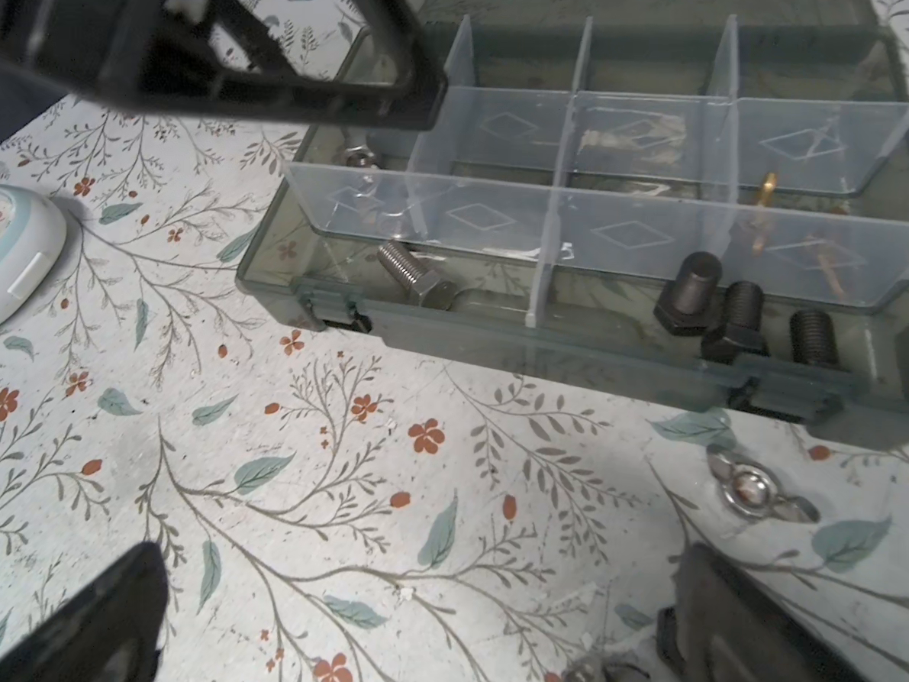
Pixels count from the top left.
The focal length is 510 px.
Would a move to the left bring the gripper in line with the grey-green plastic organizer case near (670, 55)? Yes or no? No.
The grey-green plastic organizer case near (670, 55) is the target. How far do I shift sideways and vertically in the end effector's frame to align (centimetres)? Go 13.6 centimetres to the right and 6.4 centimetres up.
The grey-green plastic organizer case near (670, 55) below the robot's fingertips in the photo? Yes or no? No.
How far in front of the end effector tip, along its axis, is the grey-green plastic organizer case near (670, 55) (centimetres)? Something like 25.2 centimetres.
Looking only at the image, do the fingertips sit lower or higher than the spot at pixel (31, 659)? In the image, the fingertips appear higher than the spot at pixel (31, 659).
